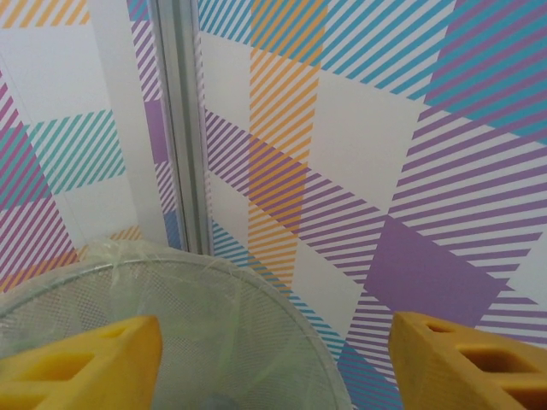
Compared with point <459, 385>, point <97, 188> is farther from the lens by 0.363m.
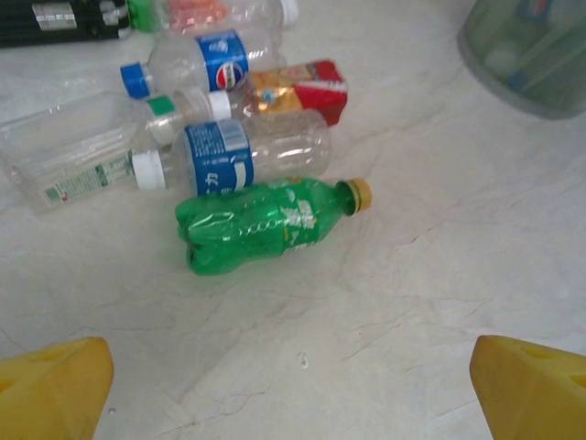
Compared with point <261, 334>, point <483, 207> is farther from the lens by 0.106m.
